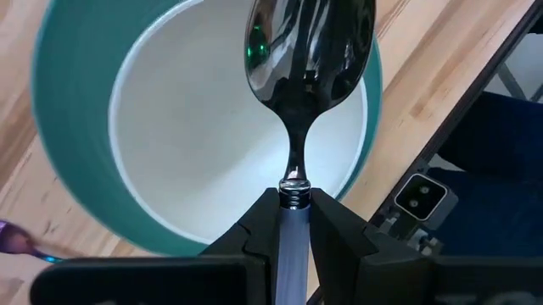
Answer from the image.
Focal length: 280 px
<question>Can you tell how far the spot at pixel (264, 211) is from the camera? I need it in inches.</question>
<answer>3.2 in.</answer>
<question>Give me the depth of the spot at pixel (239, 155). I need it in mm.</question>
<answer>231 mm.</answer>
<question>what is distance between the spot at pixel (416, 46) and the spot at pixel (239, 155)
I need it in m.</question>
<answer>0.209 m.</answer>
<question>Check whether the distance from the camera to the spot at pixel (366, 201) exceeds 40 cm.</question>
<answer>No.</answer>
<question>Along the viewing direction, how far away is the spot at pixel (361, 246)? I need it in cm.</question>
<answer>6.3 cm.</answer>
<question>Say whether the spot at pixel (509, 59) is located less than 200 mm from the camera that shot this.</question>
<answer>No.</answer>
